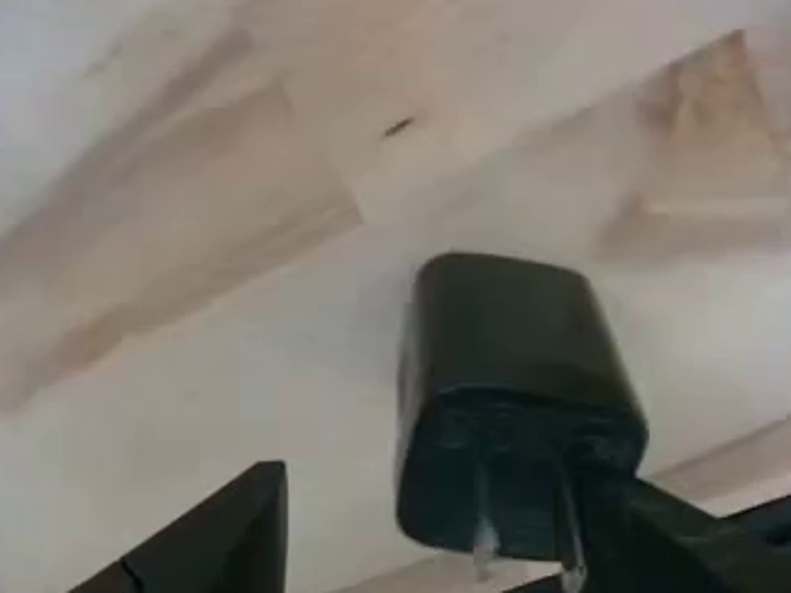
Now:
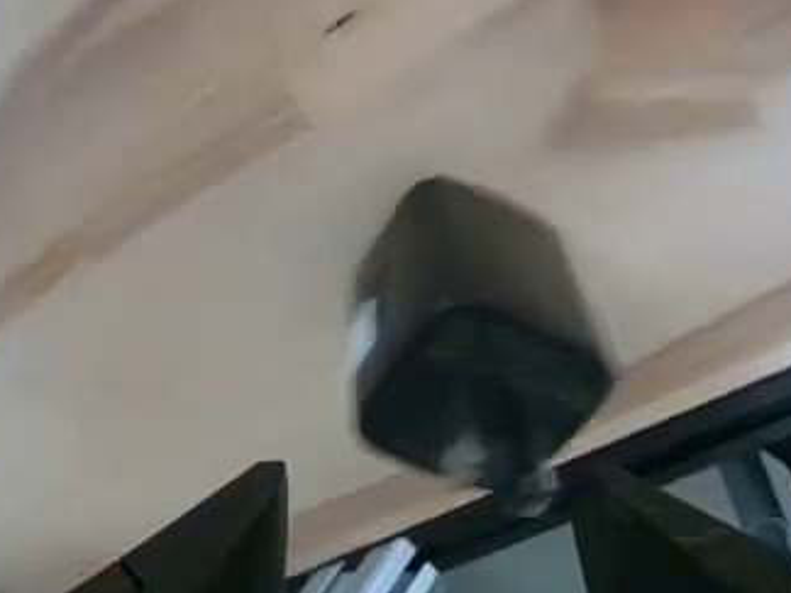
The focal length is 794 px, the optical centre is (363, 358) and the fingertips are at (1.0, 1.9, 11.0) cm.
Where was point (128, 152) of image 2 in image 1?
[183, 237]
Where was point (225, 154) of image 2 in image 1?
[279, 243]
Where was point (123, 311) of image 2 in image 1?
[166, 385]
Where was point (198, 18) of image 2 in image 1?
[262, 117]
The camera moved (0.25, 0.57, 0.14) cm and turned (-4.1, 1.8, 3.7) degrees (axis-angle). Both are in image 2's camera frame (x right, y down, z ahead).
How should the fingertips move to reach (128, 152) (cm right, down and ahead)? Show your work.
Same point in image 1: (183, 237)
Lens distortion: small
With the camera's turn undone = (183, 237) rotated by (4.1, -1.8, -3.7) degrees = (145, 190)
Parallax in y = 190 - 152 = 38 px
Pixels from centre = 190 - 358 = -168 px
Depth = (focal length * move down - pixels from centre * move ahead) / parallax = (794 * 0.57 - (-168) * 0.14) / 38 = (452.58 - (-23.52)) / 38 = 476.1 / 38 = 12.5 cm
Right of the camera = (x - centre x) * depth / focal length = (128 - 363) * 12.5 / 794 = -3.7 cm
Down from the camera = (y - centre y) * depth / focal length = (152 - 358) * 12.5 / 794 = -3.2 cm
Offset = (right, down, depth) - fingertips = (-3.7, -3.2, 12.5) - (1.0, 1.9, 11.0) = (-4.7, -5.1, 1.5) cm
Would the fingertips close on that exact spot? no
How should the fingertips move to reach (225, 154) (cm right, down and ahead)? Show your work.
Same point in image 1: (279, 243)
Lens distortion: small
With the camera's turn undone = (279, 243) rotated by (4.1, -1.8, -3.7) degrees = (243, 190)
Parallax in y = 190 - 154 = 36 px
Pixels from centre = 190 - 358 = -168 px
Depth = (focal length * move down - pixels from centre * move ahead) / parallax = (794 * 0.57 - (-168) * 0.14) / 36 = (452.58 - (-23.52)) / 36 = 476.1 / 36 = 13.2 cm
Right of the camera = (x - centre x) * depth / focal length = (225 - 363) * 13.2 / 794 = -2.3 cm
Down from the camera = (y - centre y) * depth / focal length = (154 - 358) * 13.2 / 794 = -3.4 cm
Offset = (right, down, depth) - fingertips = (-2.3, -3.4, 13.2) - (1.0, 1.9, 11.0) = (-3.3, -5.3, 2.2) cm
Would the fingertips close on that exact spot? no
